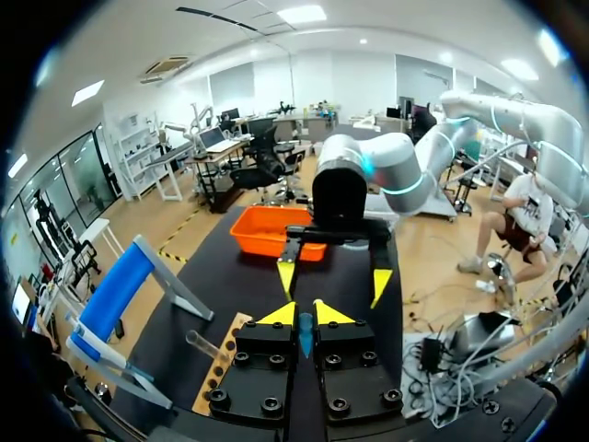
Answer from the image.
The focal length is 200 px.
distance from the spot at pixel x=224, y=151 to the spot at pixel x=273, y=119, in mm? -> ~2084 millimetres
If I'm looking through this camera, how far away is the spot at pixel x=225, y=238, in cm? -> ~68.4 centimetres
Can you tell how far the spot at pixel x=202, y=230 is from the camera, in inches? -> ~79.6 inches
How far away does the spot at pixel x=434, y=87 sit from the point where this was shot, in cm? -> ~300.5 centimetres
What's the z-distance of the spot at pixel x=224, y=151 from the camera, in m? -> ~1.851 metres
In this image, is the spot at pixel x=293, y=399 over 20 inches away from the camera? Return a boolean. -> False
